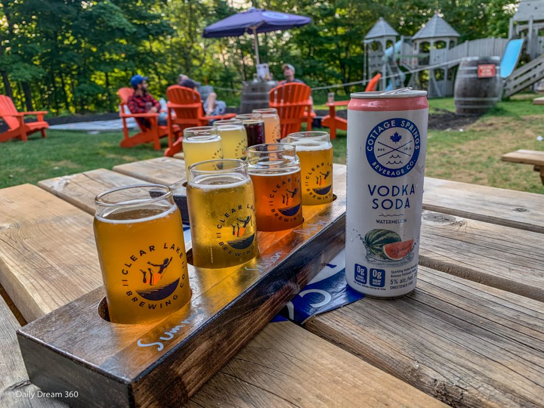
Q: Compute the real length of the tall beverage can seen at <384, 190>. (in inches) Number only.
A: 5.7
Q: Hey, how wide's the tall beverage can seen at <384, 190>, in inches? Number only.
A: 2.1
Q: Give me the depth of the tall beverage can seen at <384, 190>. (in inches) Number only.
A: 16.6
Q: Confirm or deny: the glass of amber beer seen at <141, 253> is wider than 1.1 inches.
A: yes
